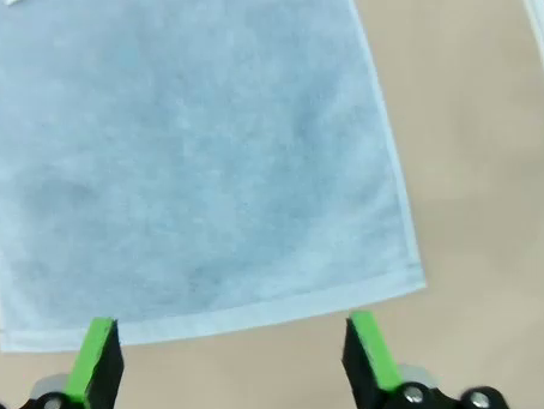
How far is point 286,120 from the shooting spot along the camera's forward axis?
0.31m

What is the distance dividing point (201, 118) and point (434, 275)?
21.1 centimetres

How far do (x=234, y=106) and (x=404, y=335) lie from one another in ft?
0.71

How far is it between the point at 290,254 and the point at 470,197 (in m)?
0.15

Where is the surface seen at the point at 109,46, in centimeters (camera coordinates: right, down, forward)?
(-12.5, -12.5, 31.0)

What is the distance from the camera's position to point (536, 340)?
320 millimetres

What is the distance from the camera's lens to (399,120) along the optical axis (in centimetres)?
31.6

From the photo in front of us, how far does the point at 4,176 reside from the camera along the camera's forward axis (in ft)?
1.00

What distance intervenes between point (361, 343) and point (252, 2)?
27.9 centimetres

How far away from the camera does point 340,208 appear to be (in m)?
0.31

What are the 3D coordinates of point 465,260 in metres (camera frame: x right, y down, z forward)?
(0.152, 0.043, 0.317)

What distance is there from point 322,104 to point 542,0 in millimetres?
418

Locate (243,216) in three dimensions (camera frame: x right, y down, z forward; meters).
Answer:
(-0.020, 0.009, 0.312)

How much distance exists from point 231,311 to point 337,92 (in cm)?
17.9

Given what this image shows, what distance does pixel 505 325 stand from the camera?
31.9 cm

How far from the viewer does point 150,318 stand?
31.0cm

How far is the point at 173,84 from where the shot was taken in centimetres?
31.1

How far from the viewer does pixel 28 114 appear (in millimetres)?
307
